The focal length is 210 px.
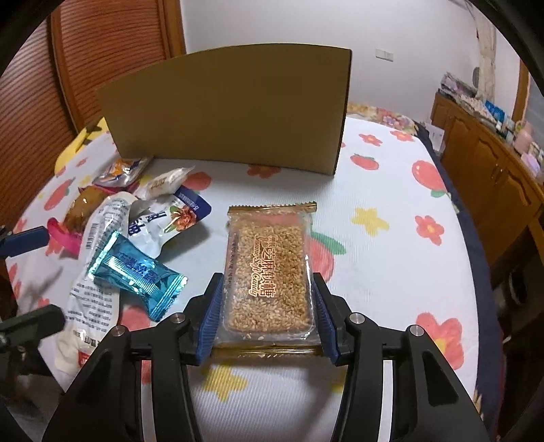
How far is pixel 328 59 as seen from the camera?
4.36 inches

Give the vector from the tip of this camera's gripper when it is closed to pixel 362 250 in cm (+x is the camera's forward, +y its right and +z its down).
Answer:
(0.9, 6.8, -1.8)

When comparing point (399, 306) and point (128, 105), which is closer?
point (399, 306)

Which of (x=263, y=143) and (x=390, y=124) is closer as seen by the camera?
(x=263, y=143)

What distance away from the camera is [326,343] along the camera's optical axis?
0.07 m

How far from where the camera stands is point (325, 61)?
11.3 centimetres

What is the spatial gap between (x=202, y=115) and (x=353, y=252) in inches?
7.05

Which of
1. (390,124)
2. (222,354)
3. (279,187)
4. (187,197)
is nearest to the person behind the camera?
(222,354)

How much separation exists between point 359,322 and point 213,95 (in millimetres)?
194

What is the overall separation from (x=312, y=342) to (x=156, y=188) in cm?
17.2

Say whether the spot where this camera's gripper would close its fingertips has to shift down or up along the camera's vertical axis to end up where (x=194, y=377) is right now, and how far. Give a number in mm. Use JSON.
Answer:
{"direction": "down", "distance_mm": 48}

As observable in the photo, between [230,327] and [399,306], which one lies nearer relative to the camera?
[230,327]

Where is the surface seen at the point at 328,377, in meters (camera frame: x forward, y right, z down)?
(0.086, 0.033, 0.082)

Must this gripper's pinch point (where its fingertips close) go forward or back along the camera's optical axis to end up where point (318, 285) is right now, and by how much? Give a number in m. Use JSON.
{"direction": "back", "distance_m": 0.036}

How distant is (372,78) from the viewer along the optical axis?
138.7 centimetres

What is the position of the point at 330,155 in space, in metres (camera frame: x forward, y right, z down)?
(0.177, 0.058, -0.063)

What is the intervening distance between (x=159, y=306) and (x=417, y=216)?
8.59 inches

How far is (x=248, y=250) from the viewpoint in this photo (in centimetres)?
11.2

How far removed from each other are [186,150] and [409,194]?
0.25 m

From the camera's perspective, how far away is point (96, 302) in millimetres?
100

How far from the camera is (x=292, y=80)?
0.13 m

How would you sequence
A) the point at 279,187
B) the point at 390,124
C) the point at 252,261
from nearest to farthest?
1. the point at 252,261
2. the point at 279,187
3. the point at 390,124

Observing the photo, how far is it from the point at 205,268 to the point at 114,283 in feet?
0.21

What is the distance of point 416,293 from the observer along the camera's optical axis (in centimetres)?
11.2

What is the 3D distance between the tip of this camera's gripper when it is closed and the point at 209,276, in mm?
39

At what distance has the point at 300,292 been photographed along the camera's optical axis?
9.1 centimetres

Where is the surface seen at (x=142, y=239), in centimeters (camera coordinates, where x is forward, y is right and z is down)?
(13.0, -8.8, 1.0)
